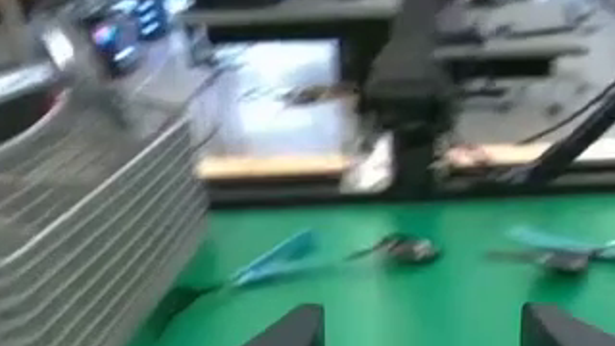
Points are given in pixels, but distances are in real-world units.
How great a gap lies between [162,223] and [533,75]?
82.2 cm

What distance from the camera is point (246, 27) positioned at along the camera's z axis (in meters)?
1.26

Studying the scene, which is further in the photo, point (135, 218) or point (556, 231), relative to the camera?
point (556, 231)

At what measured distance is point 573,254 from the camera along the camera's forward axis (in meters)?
0.55

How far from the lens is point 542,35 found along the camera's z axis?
115.9cm

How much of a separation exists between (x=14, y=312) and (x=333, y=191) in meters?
0.40

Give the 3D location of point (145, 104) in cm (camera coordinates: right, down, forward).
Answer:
(-16.1, -6.7, 65.9)

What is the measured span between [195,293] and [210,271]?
47mm

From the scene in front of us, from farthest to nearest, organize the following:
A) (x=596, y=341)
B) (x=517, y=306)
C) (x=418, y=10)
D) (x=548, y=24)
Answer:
(x=548, y=24)
(x=418, y=10)
(x=517, y=306)
(x=596, y=341)

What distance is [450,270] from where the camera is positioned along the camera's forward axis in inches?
22.08

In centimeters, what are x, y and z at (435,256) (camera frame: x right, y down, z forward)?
(12.3, 8.0, 58.4)

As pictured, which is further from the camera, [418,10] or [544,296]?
[418,10]

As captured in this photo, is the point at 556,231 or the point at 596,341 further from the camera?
the point at 556,231

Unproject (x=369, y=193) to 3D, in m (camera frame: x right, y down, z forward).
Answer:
(0.072, 0.024, 0.709)

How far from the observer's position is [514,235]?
1.980ft

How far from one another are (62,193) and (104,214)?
86 mm

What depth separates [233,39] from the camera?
127.8cm

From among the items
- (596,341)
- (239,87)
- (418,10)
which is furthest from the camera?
(239,87)

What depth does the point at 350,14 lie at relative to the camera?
1.21 meters

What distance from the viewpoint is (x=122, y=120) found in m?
0.64

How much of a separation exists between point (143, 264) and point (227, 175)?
274mm

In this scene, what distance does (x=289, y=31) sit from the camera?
1.25m

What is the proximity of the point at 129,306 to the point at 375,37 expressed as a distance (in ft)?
2.78
